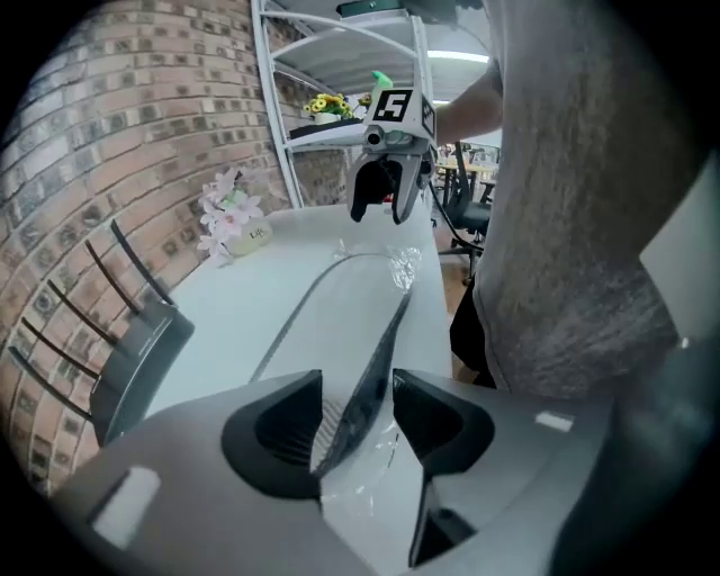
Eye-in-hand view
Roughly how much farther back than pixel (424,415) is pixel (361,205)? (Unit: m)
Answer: 0.185 m, approximately.
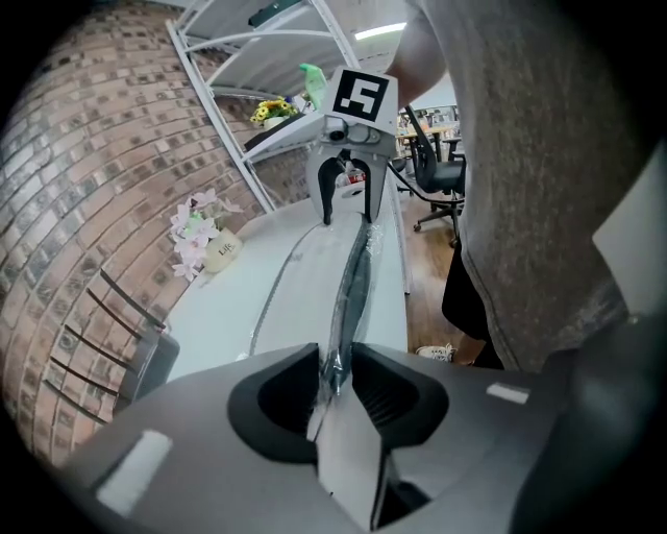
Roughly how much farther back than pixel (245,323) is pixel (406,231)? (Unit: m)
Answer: 1.200 m, approximately.
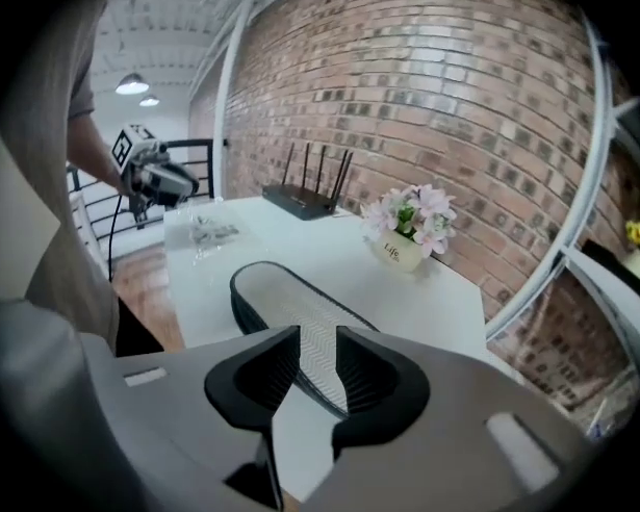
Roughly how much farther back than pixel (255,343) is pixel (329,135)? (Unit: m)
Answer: 0.486 m, approximately.
